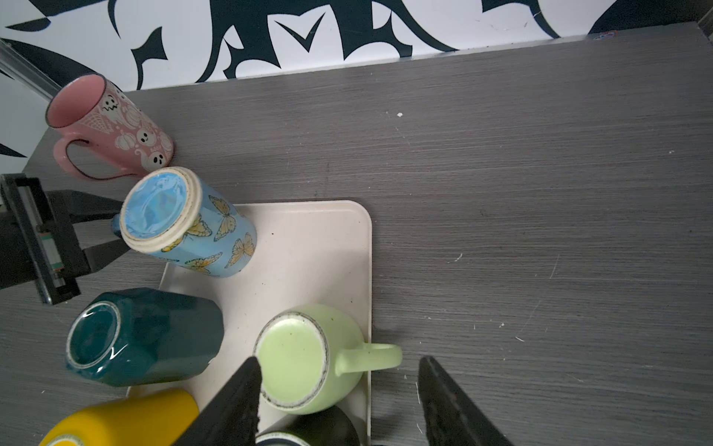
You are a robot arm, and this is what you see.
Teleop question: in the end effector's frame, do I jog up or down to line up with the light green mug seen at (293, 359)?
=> It's down.
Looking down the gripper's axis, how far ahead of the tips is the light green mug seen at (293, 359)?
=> That'd be 5.6 centimeters.
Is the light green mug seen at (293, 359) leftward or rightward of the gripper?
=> Confirmed: left.
